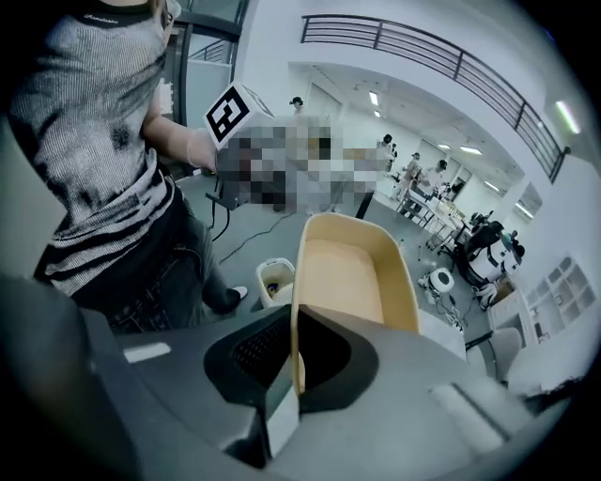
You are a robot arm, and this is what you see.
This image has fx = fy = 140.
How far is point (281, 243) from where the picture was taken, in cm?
140.3 centimetres
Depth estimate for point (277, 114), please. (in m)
2.484 metres
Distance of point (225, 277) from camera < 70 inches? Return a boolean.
true
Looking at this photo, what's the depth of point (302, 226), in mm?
1652 millimetres
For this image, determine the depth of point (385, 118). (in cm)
413.9 centimetres
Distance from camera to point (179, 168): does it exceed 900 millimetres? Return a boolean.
true
